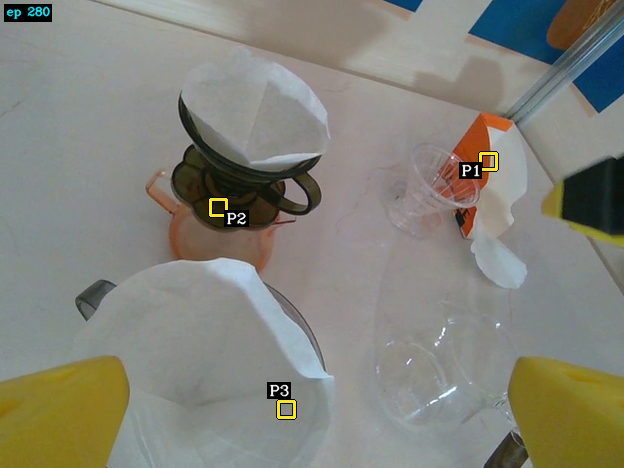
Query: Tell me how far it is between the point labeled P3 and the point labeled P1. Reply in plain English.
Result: Somewhere around 45.6 centimeters.
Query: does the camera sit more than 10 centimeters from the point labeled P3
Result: Yes
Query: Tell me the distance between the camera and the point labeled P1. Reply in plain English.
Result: I'd say 51.6 centimeters.
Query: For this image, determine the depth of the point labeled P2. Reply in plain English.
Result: 30.6 centimeters, roughly.
